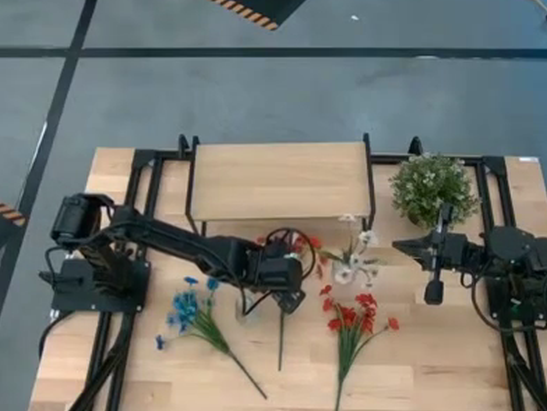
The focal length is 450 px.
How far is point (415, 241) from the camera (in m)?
0.831
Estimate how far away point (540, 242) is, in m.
0.795
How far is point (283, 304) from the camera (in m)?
0.897
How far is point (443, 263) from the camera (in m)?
0.812
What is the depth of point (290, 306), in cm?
89.1
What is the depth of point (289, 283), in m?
0.786
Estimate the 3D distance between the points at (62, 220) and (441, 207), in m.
0.638
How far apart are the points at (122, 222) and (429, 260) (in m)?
0.520
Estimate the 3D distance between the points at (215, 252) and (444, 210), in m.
0.419
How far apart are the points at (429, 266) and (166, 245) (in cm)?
46.0
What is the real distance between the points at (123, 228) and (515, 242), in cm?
61.9
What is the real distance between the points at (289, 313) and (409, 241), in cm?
27.8
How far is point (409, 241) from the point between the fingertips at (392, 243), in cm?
3.2
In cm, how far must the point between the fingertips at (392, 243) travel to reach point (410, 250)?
3.7
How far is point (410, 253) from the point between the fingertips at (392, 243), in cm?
4.0
